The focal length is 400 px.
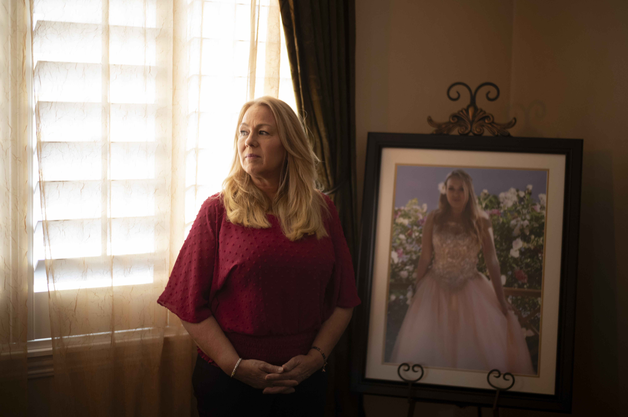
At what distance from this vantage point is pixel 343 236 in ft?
5.27

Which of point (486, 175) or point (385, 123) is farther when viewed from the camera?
point (385, 123)

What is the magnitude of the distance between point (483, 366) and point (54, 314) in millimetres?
1764

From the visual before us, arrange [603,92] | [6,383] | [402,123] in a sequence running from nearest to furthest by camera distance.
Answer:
[6,383] → [603,92] → [402,123]

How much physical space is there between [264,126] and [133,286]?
0.90 m

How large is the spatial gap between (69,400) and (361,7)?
231 centimetres

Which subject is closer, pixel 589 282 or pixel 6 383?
pixel 6 383

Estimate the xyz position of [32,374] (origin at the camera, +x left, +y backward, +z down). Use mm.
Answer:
(1141, -1605, 672)

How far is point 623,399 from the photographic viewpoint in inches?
67.9

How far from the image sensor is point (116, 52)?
163 centimetres

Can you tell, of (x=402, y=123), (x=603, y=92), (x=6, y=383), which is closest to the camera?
(x=6, y=383)

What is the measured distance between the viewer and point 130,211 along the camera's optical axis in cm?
168

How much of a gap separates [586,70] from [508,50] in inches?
20.8

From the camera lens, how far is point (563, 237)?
172 cm

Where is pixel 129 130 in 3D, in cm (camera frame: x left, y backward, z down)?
(77, -166, -33)

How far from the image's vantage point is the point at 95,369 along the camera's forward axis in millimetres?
1631

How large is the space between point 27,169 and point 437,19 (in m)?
2.16

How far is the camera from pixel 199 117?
5.90 feet

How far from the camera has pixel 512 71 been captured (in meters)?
2.35

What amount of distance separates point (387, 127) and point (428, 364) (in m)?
1.25

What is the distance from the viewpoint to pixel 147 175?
169 cm

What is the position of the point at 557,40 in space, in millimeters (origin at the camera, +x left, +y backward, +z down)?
(-1283, -2082, -886)

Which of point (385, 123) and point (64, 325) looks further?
point (385, 123)
